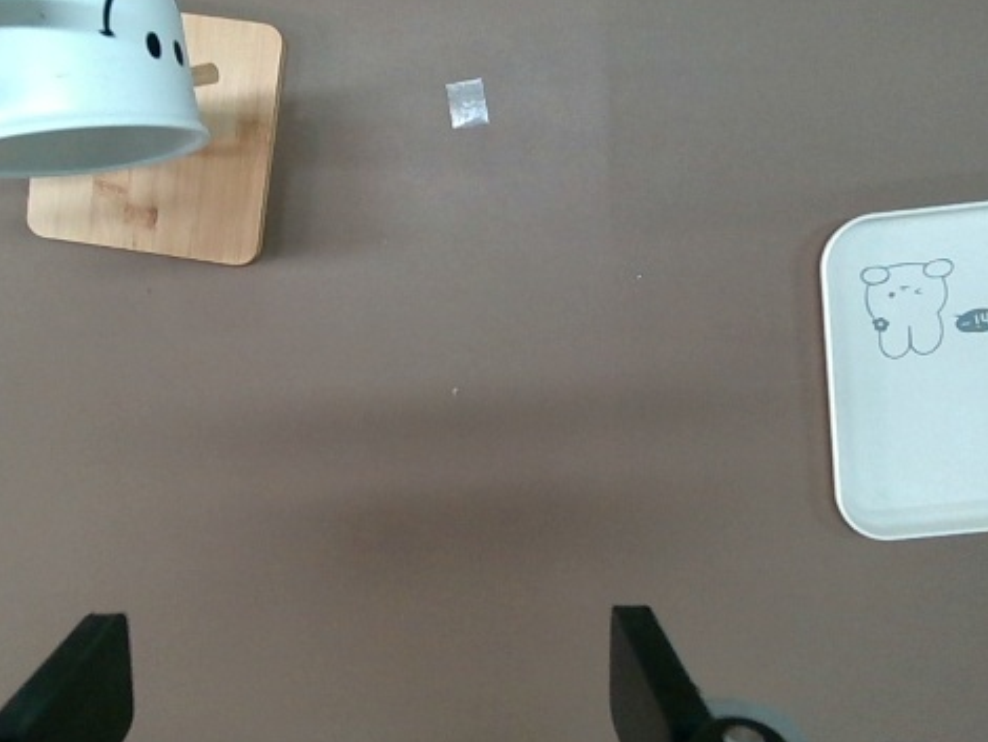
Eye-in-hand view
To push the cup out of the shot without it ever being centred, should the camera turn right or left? right
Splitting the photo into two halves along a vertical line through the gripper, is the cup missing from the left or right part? right
